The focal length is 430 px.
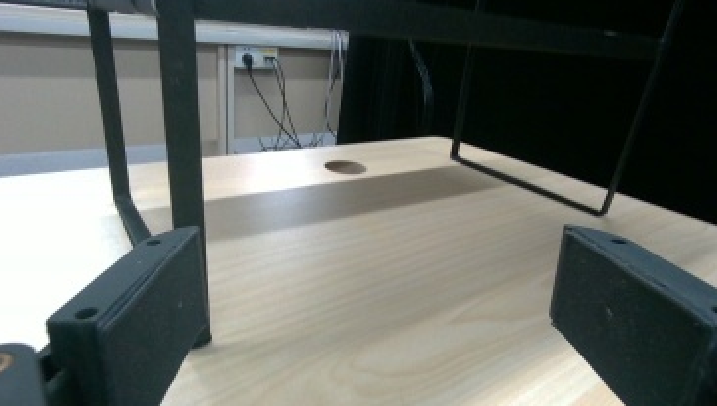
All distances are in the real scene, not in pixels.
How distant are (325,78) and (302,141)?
10.46 inches

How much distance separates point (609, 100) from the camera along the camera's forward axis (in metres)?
0.95

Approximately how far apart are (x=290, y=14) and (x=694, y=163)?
3.021 ft

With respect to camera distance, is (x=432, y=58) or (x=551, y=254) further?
(x=432, y=58)

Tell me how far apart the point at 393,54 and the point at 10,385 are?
5.021 feet

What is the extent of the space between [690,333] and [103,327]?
0.09 metres

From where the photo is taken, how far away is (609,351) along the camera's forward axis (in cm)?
8.3

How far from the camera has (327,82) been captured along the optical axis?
5.649 ft

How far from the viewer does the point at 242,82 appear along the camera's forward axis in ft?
4.89

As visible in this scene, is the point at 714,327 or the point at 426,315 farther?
the point at 426,315

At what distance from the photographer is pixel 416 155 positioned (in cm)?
67.2

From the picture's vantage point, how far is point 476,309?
297 mm

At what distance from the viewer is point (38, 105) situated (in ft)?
3.72

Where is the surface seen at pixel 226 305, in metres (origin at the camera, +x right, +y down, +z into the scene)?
(-0.083, 0.065, 0.267)

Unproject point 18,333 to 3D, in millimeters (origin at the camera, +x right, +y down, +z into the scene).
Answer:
(-183, 71, 222)

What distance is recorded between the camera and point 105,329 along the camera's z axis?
0.06 metres

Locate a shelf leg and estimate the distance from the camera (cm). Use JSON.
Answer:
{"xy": [179, 127], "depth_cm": 17.2}

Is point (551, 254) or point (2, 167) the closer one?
point (551, 254)
